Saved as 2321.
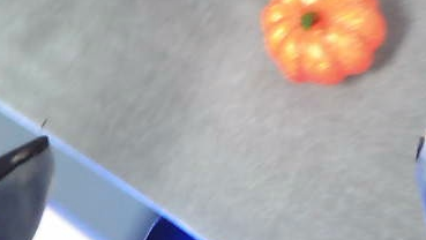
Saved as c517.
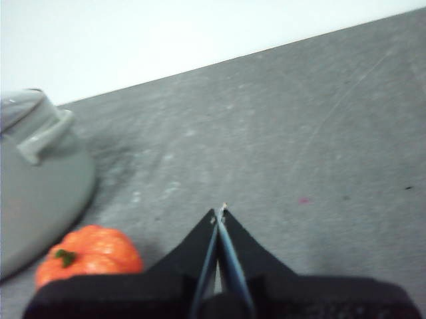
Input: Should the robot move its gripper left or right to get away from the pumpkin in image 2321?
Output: left
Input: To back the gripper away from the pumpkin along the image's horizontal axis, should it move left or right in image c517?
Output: right
